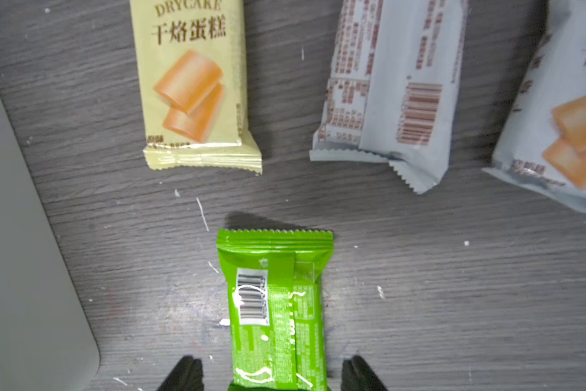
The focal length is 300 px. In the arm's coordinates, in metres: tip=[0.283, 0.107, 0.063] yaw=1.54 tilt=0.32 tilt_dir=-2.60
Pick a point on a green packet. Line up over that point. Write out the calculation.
Green packet: at (273, 262)
Where the gripper would land: (298, 302)
Offset right in the image ≈ -0.013 m
Offset up in the image ≈ 0.015 m
Image right, in the arm's axes = (cos(yaw), sin(yaw)) = (cos(1.54), sin(1.54)) = (0.031, 1.000)
Image up, in the arm's axes = (-sin(yaw), cos(yaw)) = (-1.000, 0.031)
Move = offset right * image right + offset up * image up = -0.013 * (0.031, 1.000) + 0.015 * (-1.000, 0.031) = (-0.015, -0.013) m
New position = tip + move = (0.283, 0.107) + (-0.015, -0.013) = (0.268, 0.094) m
Length of the move = sqrt((-0.015)^2 + (-0.013)^2) = 0.01985 m
Lined up before the move (within 0.02 m)? 0.01985 < 0.02, so yes
